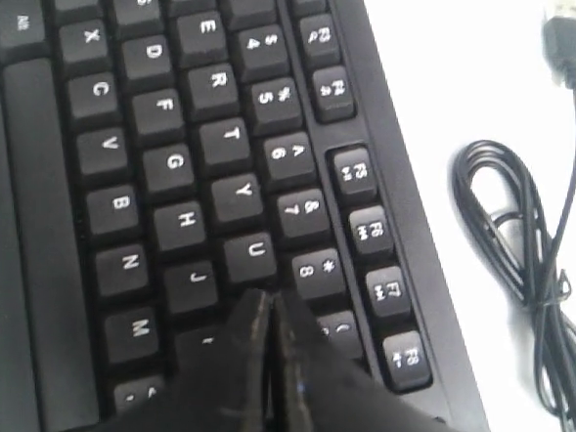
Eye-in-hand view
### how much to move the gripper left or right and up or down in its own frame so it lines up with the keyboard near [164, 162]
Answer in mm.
Shift 32 mm left and 36 mm up.

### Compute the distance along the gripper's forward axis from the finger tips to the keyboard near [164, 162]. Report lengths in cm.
Something like 4.6 cm.

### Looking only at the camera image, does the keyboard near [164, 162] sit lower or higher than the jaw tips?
The keyboard near [164, 162] is higher in the camera image.

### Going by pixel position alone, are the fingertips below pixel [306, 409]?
No.

